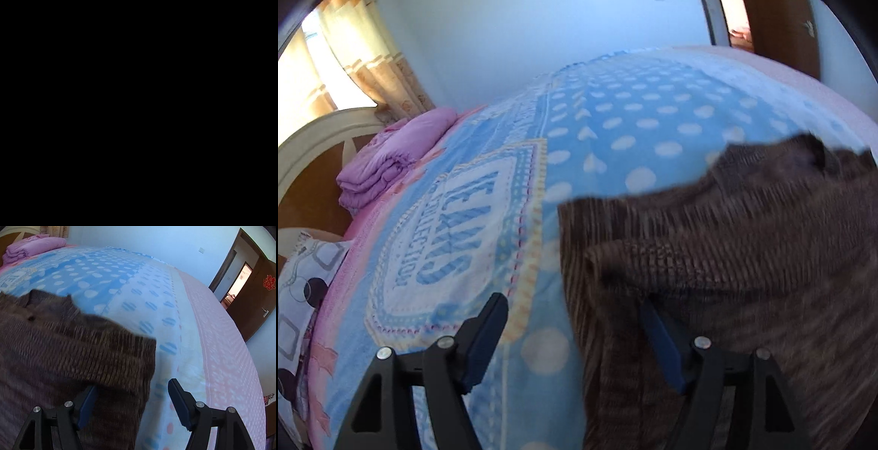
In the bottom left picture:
Is the bed at pixel column 171, row 297 more than 54 cm from where the picture was taken? Reply YES or NO.
NO
Is the spot at column 71, row 380 more than 5 cm from where the picture was taken? Reply YES or NO.
YES
Is the spot at column 79, row 343 more than 20 cm from where the picture was taken? Reply YES or NO.
NO
Is the spot at column 141, row 351 more than 8 cm from where the picture was taken? Reply YES or NO.
YES
